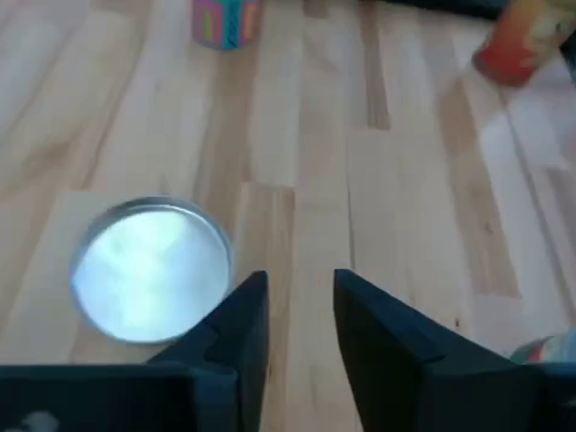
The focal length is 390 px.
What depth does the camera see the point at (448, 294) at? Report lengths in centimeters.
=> It's about 29.2 centimeters away.
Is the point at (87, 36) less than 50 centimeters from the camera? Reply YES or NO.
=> YES.
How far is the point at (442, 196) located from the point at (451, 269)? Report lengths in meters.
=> It's about 0.069 meters.
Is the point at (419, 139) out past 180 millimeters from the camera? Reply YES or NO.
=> YES.
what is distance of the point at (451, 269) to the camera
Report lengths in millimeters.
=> Approximately 304 millimeters.
